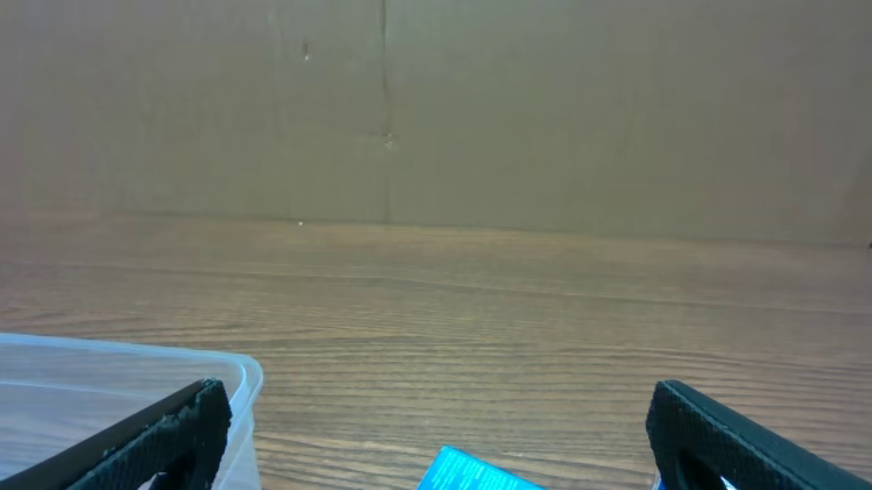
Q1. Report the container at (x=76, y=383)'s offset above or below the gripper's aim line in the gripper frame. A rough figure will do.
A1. 109 mm down

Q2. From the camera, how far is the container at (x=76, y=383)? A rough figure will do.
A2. 255 mm

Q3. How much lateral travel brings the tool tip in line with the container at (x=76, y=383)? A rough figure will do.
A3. 208 mm left

